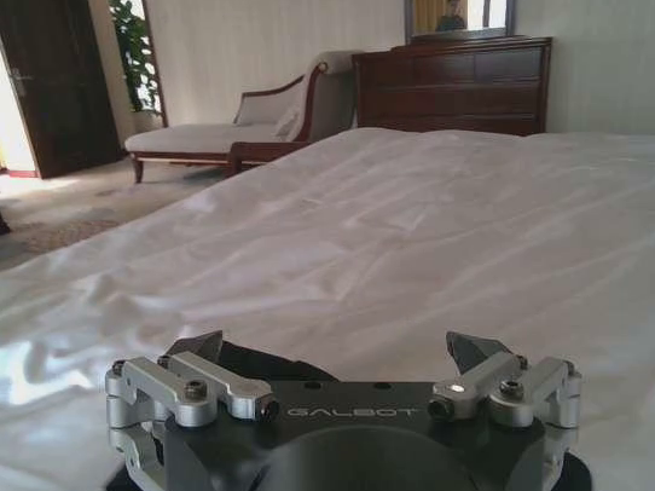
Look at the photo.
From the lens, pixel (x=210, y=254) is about 66.5cm away.
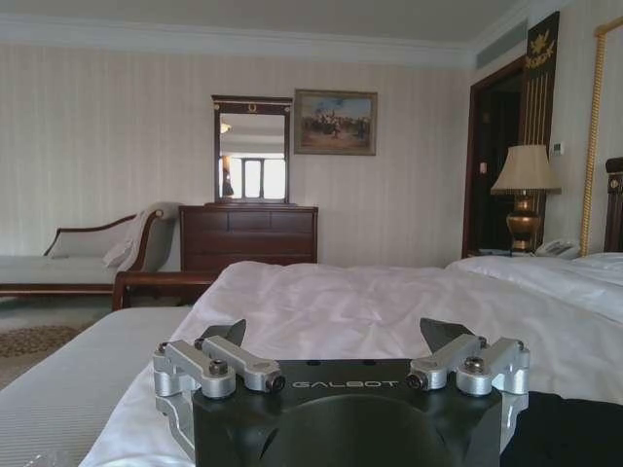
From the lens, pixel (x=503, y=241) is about 375.1cm away.
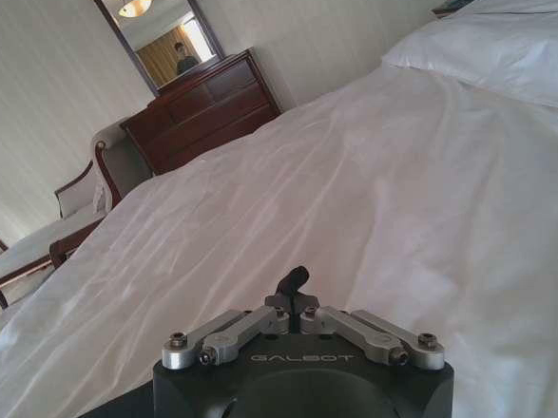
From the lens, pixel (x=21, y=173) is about 352.9cm away.
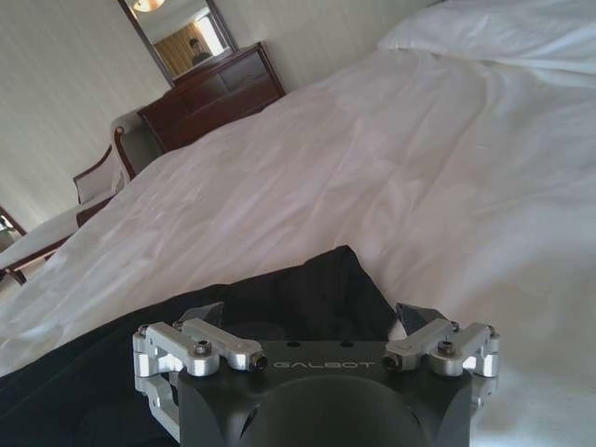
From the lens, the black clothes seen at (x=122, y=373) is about 33.8cm away.
